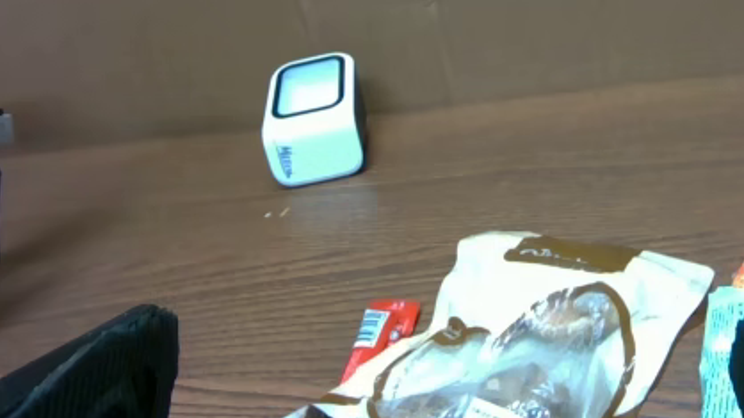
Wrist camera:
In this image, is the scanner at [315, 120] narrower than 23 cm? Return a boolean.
True

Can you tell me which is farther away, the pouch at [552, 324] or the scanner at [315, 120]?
The scanner.

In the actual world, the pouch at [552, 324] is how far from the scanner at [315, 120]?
31.4 cm.

